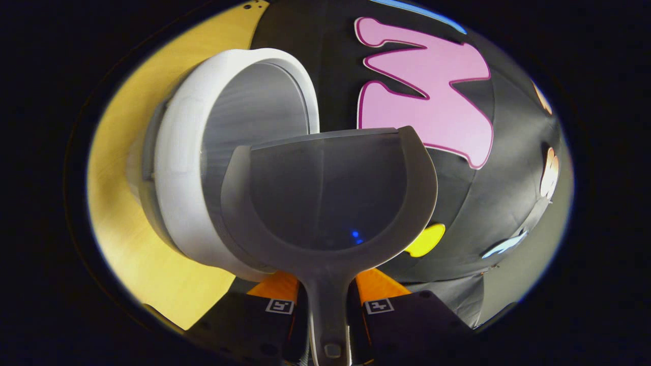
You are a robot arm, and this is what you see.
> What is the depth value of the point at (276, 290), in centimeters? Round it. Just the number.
8
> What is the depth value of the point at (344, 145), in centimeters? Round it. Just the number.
16
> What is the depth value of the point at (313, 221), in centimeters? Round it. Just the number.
14
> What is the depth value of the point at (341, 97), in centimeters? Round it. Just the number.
40
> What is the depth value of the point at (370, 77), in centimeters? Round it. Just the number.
35
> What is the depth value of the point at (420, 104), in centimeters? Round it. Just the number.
35
